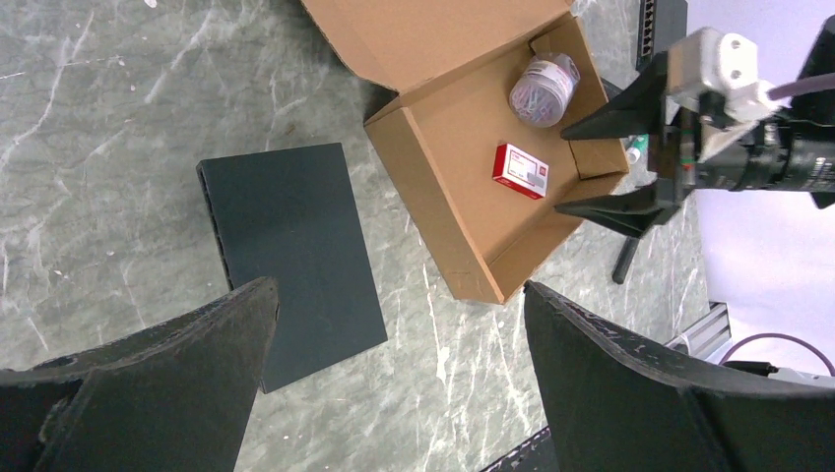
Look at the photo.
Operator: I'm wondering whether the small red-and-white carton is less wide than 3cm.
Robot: no
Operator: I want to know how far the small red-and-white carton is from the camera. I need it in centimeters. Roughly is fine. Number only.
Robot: 45
